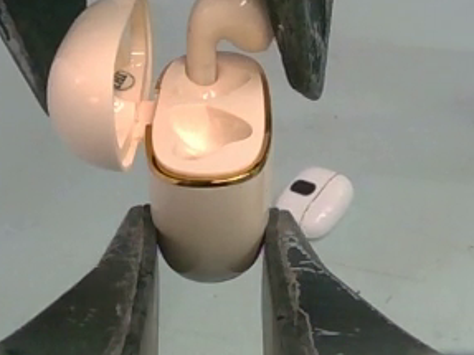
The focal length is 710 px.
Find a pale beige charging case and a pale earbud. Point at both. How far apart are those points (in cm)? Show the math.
Pale beige charging case: pixel (199, 123), depth: about 12.9 cm
Pale earbud: pixel (228, 15), depth: about 14.2 cm
Gap across the image: about 2.2 cm
Depth gap = 14.2 - 12.9 = 1.3 cm
Straight-line distance = sqrt(gap across the image^2 + depth gap^2) = sqrt(2.2^2 + 1.3^2) = 2.6 cm
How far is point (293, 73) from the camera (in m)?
0.147
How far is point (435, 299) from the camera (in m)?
0.421
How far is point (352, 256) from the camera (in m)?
0.462
